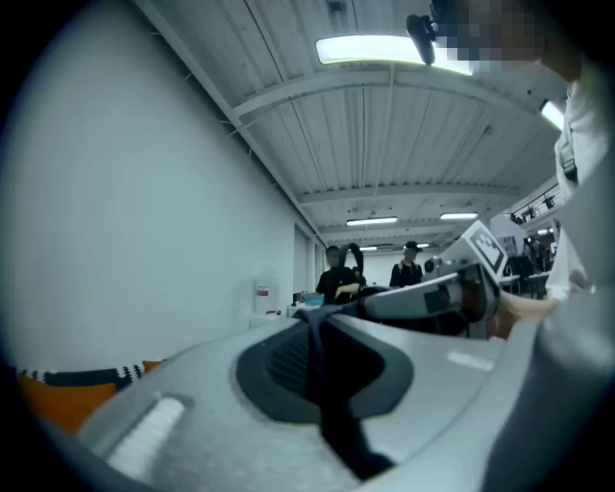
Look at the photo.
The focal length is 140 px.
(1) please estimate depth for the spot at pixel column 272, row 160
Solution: 2.09 metres
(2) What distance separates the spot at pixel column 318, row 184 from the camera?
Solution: 2.88 metres
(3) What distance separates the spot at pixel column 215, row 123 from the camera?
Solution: 1.16 metres
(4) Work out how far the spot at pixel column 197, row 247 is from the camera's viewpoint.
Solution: 1.09 metres
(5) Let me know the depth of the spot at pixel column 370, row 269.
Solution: 5.34 metres
